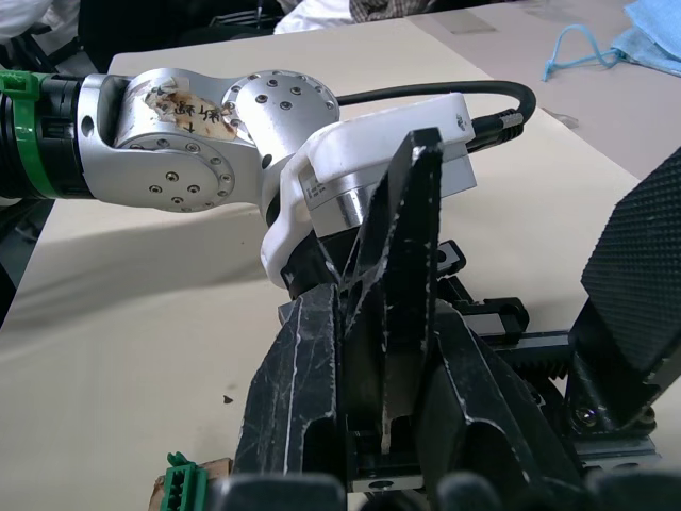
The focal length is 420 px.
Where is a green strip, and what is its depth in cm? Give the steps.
Position in the image: (19, 85)
Edge pixels: (23, 72), (31, 182)
Apparent size = sqrt((31 - 23)**2 + (182 - 72)**2) = 110 px
True size ~ 4.6 cm
Depth = focal length * true size / apparent size = 420 * 4.6 / 110 = 17.6 cm
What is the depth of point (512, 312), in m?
0.11
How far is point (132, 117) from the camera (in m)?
0.18
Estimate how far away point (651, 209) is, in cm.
7.0
